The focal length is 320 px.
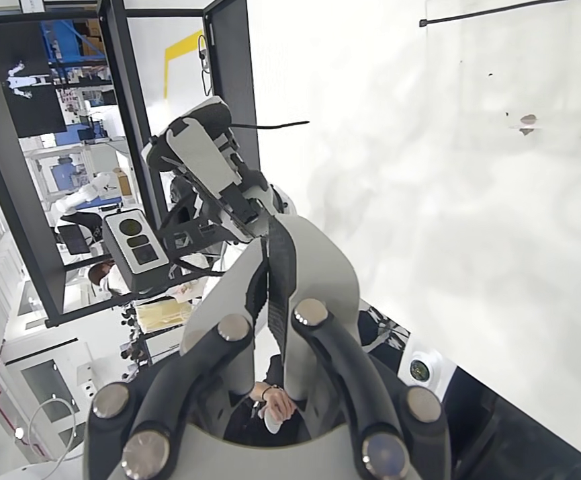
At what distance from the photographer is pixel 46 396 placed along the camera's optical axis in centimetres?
406.1

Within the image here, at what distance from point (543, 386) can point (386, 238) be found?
194mm

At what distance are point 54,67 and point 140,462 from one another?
3.67 m

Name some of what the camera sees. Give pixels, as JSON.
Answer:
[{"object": "clear plastic box", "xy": [531, 66]}]

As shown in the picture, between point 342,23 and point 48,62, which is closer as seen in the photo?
point 342,23

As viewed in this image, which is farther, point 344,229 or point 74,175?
point 74,175

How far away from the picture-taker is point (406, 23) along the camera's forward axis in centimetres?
27.6

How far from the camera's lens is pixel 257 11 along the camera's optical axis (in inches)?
18.11

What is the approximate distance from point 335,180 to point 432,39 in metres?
0.21

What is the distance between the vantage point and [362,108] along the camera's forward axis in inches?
13.92

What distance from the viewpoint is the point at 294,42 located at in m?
0.41

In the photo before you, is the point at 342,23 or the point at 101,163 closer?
the point at 342,23

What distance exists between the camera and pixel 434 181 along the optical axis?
308 mm

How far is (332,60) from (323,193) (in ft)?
0.58

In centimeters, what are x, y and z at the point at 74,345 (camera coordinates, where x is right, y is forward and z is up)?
(-279.3, 404.5, -138.0)

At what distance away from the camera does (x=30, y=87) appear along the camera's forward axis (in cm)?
265.1

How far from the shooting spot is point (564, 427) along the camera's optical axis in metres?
0.27

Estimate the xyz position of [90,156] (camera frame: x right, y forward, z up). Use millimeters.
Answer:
(-2103, 3181, 836)
